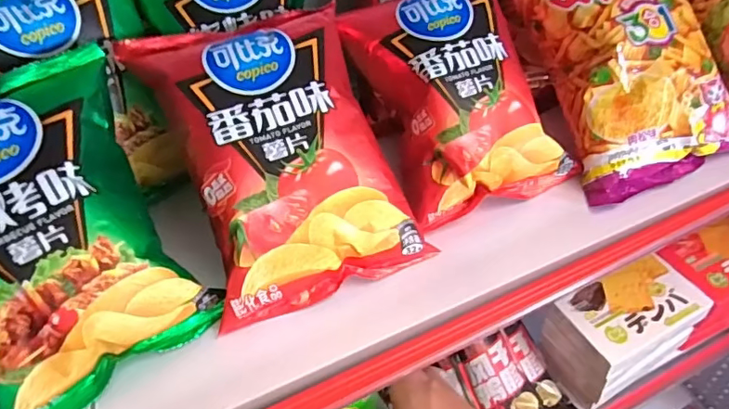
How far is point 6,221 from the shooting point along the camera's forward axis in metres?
0.278

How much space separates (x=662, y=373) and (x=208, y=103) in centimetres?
60.2

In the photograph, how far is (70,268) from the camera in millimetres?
281

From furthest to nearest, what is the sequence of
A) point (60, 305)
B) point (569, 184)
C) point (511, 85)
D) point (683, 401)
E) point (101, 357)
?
point (683, 401)
point (569, 184)
point (511, 85)
point (101, 357)
point (60, 305)

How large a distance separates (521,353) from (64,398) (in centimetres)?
44.9

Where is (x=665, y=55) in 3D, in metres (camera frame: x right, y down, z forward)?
(0.213, -0.106, 0.356)

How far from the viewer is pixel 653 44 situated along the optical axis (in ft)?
1.165

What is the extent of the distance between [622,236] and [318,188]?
204 millimetres

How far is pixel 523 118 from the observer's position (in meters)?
0.350

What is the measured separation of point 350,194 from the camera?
0.318 m

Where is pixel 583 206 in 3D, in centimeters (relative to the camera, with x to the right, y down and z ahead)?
(16.0, 0.1, 37.1)

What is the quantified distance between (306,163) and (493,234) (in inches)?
5.65

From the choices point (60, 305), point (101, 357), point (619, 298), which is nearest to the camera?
point (60, 305)

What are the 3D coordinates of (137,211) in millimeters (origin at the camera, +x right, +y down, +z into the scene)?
(-132, 4, 317)

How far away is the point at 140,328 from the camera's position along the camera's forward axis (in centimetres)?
30.3

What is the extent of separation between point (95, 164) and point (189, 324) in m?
0.107

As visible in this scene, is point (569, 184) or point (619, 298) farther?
point (619, 298)

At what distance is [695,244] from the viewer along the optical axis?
22.70 inches

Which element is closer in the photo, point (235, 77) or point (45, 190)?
point (45, 190)

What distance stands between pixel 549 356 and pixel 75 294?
1.611 feet

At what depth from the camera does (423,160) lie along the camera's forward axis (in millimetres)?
364

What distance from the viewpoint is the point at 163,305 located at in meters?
0.305

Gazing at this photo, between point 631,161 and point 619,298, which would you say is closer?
point 631,161
